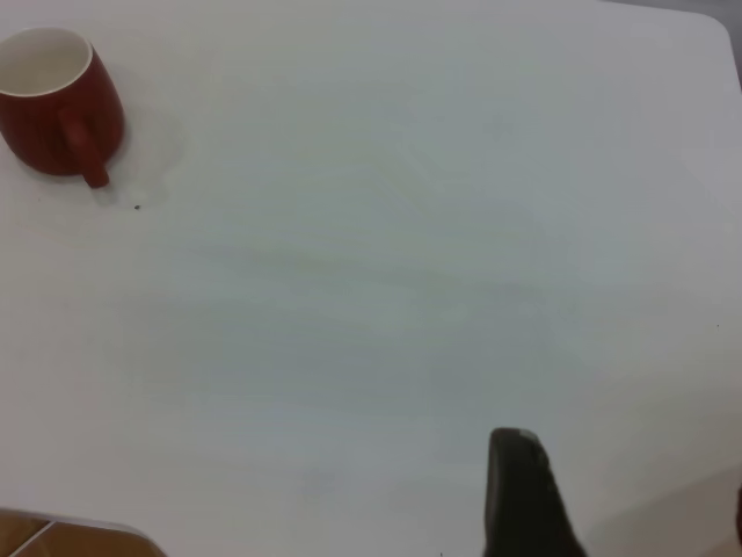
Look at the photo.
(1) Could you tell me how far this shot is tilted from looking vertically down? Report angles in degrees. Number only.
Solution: 31
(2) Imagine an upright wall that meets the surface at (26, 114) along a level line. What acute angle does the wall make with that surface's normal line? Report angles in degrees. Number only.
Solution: 81
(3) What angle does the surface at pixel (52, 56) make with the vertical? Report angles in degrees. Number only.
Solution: 33
